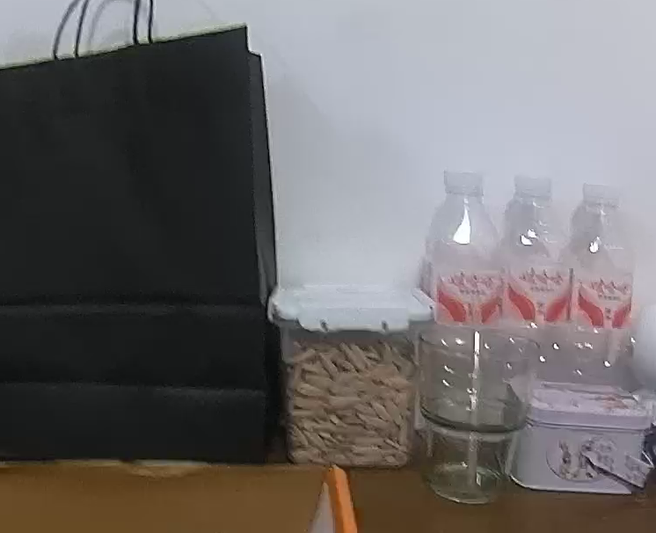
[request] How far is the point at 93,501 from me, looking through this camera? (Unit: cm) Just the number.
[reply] 30.7
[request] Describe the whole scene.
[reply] Several items stand on a brown surface against a pale wall. A large black bag with handles is on the left, next to a clear container with a white lid full of light brown pieces. To the right are a clear glass, three clear bottles with red and white labels, and a pale decorated tin, and something brown with an orange edge is in the lower left.
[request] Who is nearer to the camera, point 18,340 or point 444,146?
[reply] point 18,340
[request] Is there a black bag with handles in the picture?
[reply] Yes, on the left.
